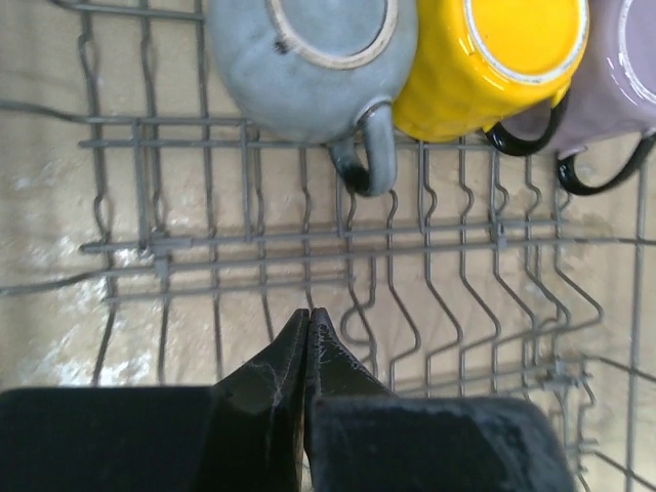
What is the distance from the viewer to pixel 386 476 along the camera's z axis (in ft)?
0.096

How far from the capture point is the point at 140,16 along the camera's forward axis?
0.218 meters

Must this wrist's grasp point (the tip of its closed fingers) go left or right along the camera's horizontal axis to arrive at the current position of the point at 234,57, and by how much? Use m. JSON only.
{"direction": "left", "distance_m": 0.032}

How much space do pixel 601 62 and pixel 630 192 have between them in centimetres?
18.2

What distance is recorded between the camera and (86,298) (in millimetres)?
226

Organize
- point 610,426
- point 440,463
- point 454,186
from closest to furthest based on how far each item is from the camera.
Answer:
point 440,463
point 454,186
point 610,426

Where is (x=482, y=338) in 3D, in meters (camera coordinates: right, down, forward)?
(0.114, 0.068, 0.305)

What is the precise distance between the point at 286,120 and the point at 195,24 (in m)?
0.106

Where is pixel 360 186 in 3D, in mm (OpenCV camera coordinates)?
(15, -34, 214)

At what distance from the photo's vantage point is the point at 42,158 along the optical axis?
0.698 ft

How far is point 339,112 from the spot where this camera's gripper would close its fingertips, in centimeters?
8.8

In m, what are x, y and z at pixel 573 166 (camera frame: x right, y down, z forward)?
(0.171, -0.059, 0.281)

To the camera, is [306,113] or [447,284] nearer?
[306,113]

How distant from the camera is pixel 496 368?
12.16 inches

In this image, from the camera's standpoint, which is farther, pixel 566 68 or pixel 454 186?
pixel 454 186

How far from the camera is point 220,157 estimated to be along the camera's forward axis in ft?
0.778

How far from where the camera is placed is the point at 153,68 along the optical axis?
0.223 metres

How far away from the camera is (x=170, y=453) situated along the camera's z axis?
0.030m

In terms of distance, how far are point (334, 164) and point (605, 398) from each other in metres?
0.321

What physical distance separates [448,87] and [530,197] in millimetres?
150

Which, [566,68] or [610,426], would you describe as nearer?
[566,68]

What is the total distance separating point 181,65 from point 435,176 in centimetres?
17.5

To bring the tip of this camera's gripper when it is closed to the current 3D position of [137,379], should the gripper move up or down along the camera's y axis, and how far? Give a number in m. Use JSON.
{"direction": "down", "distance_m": 0.053}

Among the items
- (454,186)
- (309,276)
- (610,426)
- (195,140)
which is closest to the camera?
(195,140)

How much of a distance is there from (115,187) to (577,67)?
25.1 centimetres

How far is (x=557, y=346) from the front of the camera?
12.80 inches

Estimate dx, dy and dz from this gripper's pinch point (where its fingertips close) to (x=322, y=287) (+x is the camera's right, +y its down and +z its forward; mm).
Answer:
(1, 0, 116)
